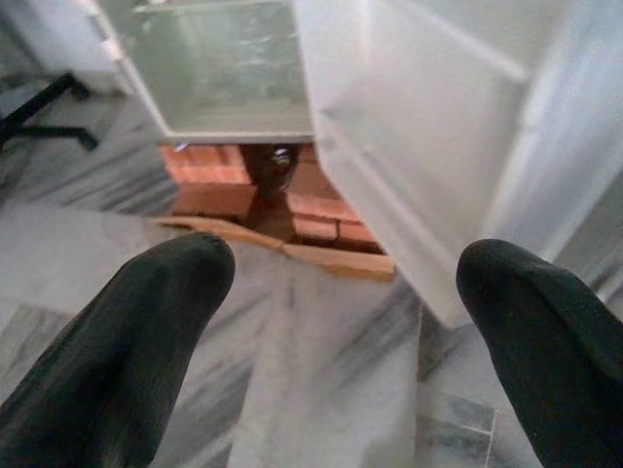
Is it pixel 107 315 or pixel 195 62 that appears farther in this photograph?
pixel 195 62

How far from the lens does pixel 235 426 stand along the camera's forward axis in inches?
28.34

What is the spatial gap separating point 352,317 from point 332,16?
547 mm

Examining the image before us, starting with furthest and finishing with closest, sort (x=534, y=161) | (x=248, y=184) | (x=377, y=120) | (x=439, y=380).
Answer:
(x=248, y=184), (x=439, y=380), (x=377, y=120), (x=534, y=161)

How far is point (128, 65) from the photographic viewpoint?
2.271ft

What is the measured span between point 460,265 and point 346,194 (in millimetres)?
519

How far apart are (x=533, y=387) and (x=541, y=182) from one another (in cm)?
27.0

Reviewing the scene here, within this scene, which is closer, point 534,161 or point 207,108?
point 534,161

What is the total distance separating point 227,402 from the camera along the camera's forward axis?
745 mm

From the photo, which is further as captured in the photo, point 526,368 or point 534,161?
point 534,161

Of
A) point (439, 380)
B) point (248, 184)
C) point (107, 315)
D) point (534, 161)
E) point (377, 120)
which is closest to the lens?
point (107, 315)

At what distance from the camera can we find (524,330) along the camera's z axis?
7.5cm

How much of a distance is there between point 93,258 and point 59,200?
0.833 feet

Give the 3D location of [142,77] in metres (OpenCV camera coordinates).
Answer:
(-0.314, -0.286, 0.726)

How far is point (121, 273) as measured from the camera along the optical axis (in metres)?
0.07

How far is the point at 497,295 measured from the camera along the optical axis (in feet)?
0.28

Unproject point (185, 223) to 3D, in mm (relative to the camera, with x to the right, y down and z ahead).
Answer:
(-297, -23, 916)

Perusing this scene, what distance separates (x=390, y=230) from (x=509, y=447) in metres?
0.42

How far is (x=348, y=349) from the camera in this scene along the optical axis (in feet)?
2.53

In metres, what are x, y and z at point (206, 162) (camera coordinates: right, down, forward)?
(-0.240, -0.159, 0.888)

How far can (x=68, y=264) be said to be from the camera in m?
0.96

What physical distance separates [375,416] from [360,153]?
457 mm

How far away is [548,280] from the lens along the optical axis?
73 millimetres
